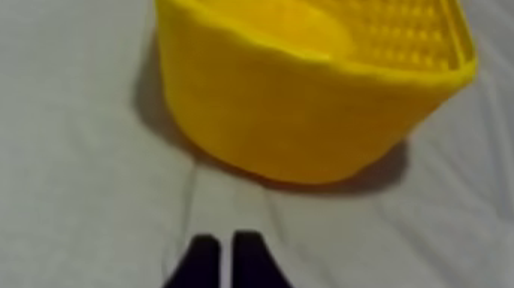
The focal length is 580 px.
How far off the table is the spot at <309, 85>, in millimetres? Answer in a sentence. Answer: Its height is 91 millimetres.
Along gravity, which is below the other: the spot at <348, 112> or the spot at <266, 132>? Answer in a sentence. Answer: It's the spot at <266, 132>.
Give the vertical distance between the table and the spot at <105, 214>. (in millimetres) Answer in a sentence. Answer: It's 0 millimetres up.
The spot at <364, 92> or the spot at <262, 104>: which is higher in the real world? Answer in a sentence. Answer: The spot at <364, 92> is higher.
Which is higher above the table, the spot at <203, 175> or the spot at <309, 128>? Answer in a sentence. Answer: It's the spot at <309, 128>.
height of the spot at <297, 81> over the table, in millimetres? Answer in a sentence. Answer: Its height is 92 millimetres.
